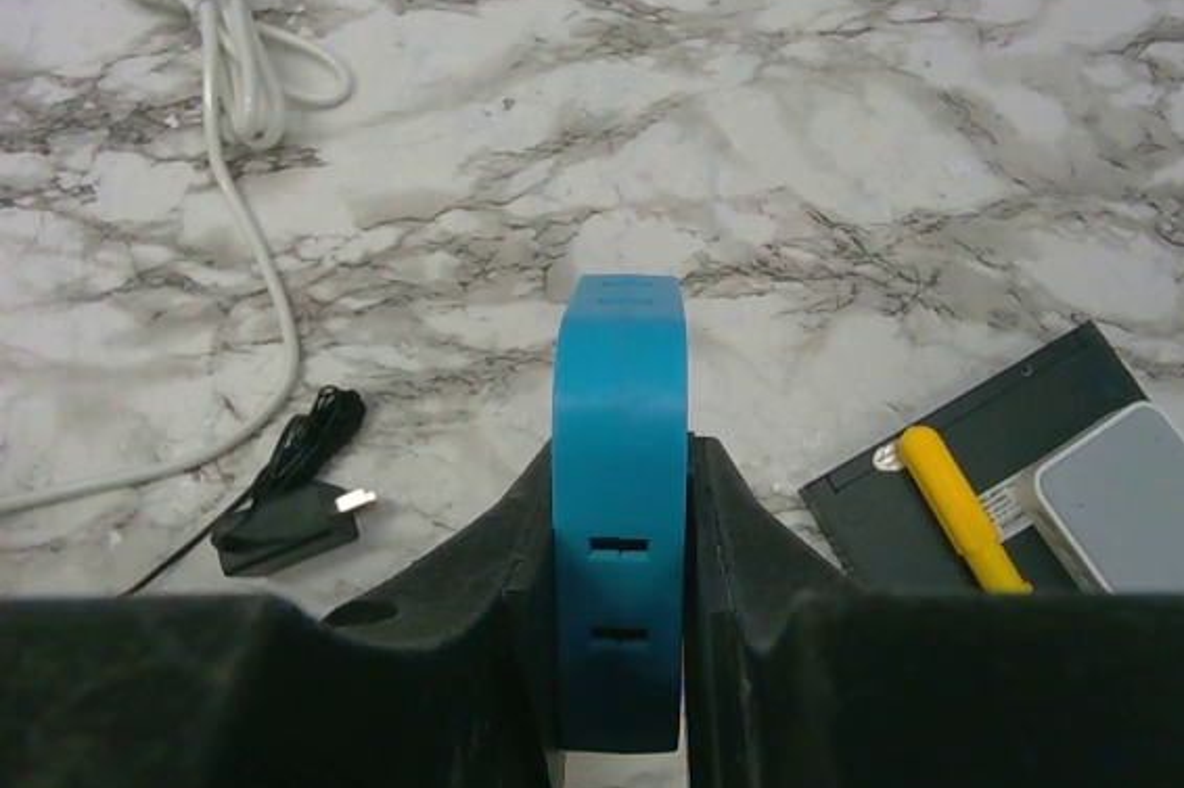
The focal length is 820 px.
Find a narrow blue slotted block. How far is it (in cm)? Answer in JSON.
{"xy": [620, 377], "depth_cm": 9.7}
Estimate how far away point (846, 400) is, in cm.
40.0
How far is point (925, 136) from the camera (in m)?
0.440
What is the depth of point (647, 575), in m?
0.099
